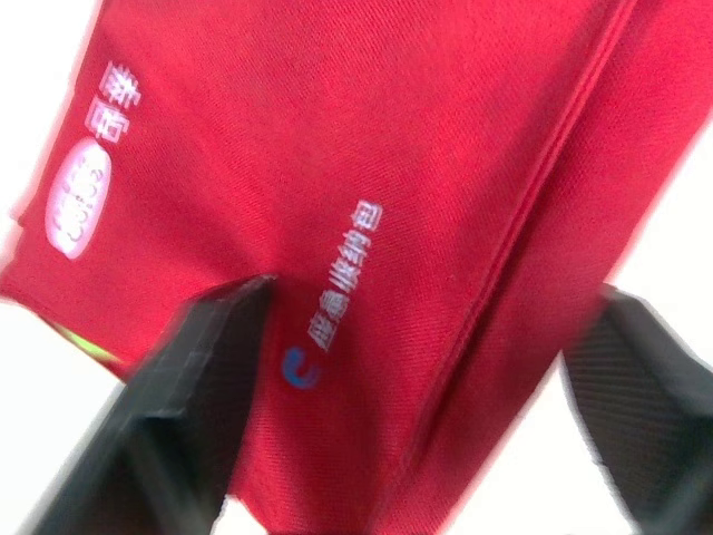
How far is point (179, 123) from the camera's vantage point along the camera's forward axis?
0.356 feet

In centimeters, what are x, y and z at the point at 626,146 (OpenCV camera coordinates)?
(4.0, -1.8, 6.4)

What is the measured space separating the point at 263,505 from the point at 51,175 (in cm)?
11.1

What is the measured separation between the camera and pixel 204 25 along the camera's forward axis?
0.103 meters

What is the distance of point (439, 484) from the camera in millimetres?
80

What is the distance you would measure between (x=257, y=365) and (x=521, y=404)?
50 millimetres

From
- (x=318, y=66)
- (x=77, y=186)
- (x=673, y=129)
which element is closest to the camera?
(x=673, y=129)

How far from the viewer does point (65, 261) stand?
12.4cm

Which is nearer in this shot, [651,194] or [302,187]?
[651,194]

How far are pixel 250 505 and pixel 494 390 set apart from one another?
6.2cm

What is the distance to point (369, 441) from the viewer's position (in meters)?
0.085

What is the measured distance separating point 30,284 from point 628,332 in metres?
0.154

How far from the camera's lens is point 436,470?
0.080m

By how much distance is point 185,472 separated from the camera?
2.40 inches

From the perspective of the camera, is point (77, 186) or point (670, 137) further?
point (77, 186)

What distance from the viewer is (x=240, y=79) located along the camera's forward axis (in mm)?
99

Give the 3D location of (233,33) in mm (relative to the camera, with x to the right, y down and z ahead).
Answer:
(-29, -54, 99)

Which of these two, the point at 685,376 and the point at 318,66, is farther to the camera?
the point at 318,66

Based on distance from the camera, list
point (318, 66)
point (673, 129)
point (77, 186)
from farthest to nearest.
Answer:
point (77, 186) → point (318, 66) → point (673, 129)

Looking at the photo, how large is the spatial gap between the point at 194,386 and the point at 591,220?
0.209 ft

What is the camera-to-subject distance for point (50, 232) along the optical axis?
12.6cm

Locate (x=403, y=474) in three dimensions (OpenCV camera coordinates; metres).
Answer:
(0.008, 0.039, 0.081)

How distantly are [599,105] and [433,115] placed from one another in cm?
2.7
